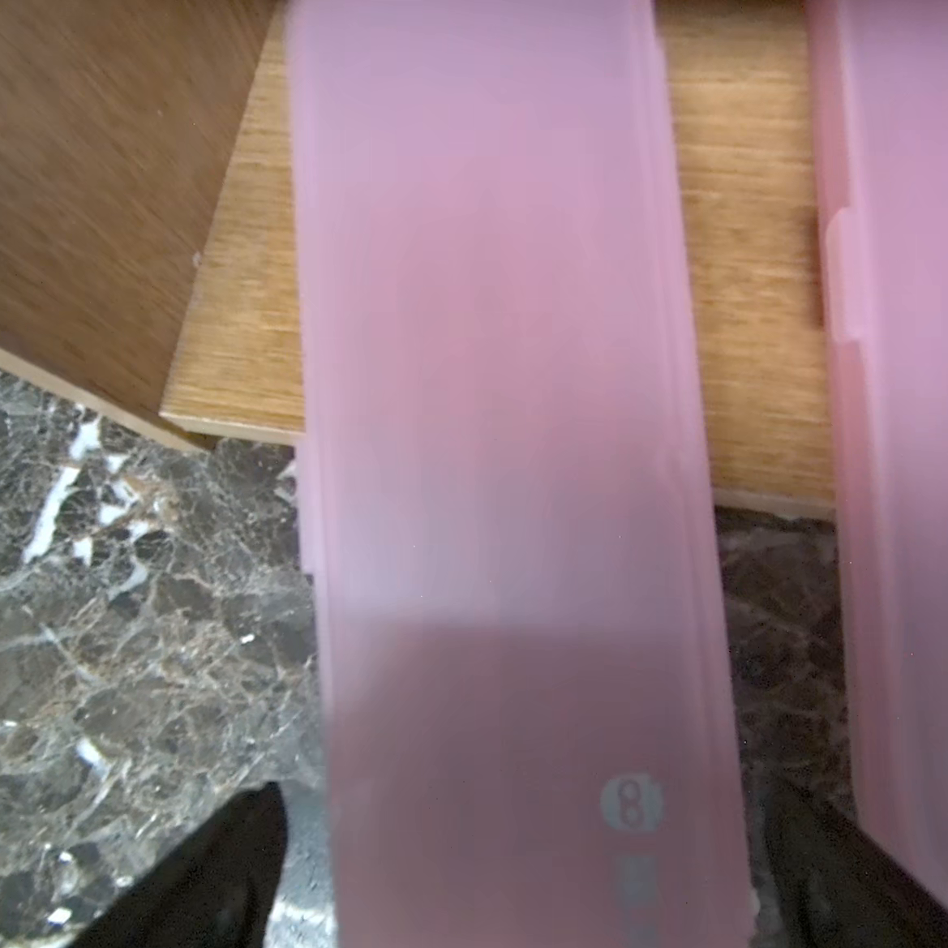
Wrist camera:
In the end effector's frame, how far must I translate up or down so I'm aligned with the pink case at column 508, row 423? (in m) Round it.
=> 0.05 m up
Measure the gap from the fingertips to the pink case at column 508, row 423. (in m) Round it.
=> 0.07 m
